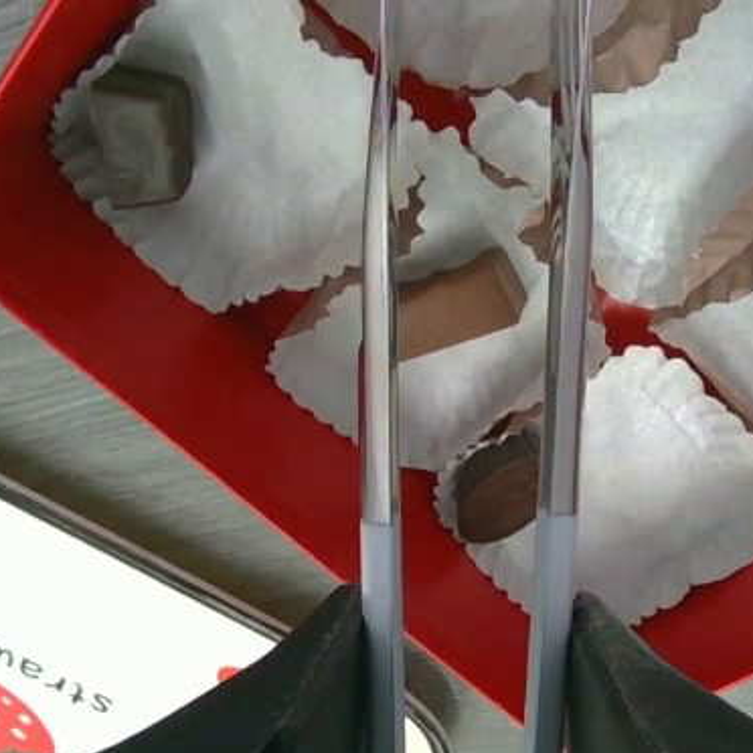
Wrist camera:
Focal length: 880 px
Q: What's the end-to-end length of the chocolate at (142,100)?
A: 1in
Q: Camera distance of the chocolate at (142,100)?
A: 7in
